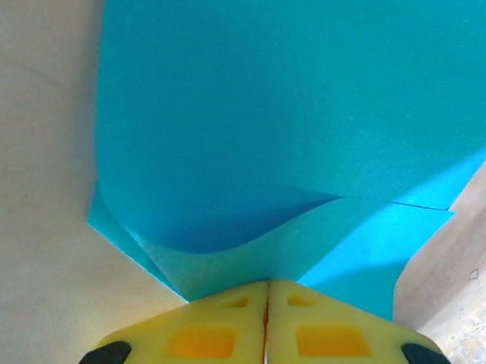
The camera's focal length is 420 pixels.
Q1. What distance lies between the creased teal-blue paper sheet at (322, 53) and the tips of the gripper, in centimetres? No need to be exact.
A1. 6 cm

